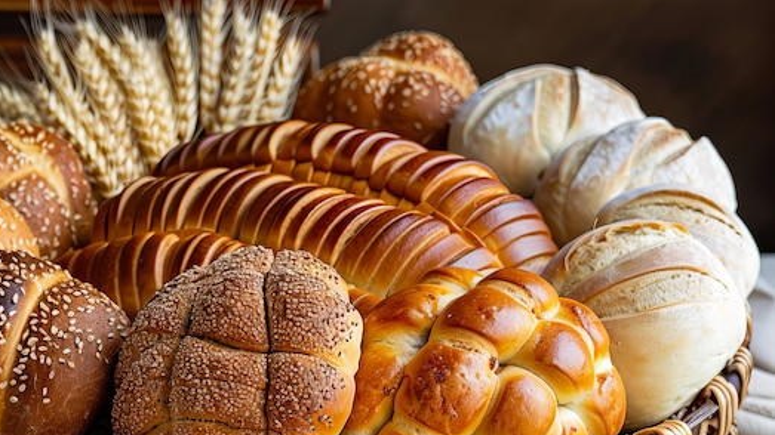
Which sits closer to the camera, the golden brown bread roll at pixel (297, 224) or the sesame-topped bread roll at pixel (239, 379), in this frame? the sesame-topped bread roll
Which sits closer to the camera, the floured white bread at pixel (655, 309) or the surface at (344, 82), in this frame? the floured white bread at pixel (655, 309)
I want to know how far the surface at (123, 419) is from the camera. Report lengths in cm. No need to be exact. 69 centimetres
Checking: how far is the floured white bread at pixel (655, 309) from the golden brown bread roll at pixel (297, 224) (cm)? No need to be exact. 20 centimetres
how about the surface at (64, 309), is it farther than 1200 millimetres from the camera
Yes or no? no
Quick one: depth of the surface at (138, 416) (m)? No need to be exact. 0.68 metres
